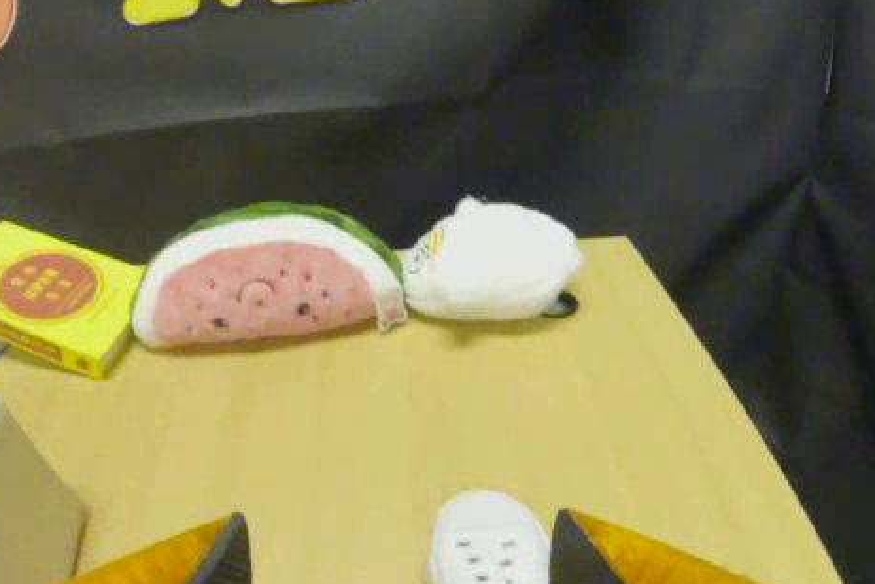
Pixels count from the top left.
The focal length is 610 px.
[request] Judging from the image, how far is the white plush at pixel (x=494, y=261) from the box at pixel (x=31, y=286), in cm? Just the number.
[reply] 54.2
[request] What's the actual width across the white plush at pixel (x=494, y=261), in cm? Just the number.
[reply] 18.9
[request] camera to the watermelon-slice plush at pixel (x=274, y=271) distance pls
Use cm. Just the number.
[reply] 61.4
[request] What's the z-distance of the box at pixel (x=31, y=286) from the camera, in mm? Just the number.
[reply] 628
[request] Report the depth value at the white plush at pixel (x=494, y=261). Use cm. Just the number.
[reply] 61.6
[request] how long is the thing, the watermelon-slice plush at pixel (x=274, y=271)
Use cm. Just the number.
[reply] 27.7
